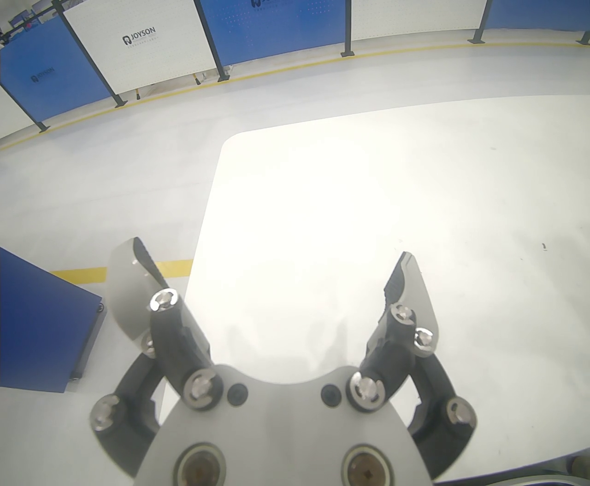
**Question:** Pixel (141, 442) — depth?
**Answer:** 2 inches

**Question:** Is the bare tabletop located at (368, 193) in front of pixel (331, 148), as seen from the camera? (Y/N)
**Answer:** Y

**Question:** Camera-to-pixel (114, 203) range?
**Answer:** 65 inches

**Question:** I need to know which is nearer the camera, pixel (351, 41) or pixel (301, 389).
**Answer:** pixel (301, 389)

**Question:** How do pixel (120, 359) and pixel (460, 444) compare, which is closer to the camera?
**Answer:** pixel (460, 444)

